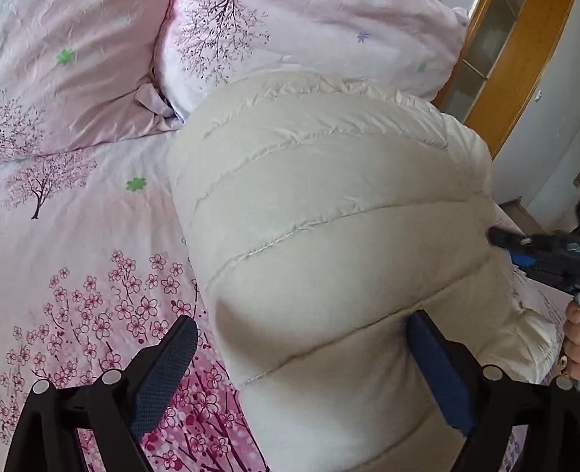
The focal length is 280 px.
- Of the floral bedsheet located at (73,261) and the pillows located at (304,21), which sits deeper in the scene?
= pillows
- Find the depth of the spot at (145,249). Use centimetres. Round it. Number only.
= 21
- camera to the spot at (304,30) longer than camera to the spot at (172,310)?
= yes
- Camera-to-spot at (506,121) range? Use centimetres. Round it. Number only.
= 118
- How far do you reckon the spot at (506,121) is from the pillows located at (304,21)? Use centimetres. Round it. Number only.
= 156
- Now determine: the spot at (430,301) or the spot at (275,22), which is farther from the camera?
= spot at (275,22)
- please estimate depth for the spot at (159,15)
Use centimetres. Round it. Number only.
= 25
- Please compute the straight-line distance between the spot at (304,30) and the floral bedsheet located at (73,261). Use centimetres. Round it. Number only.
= 36
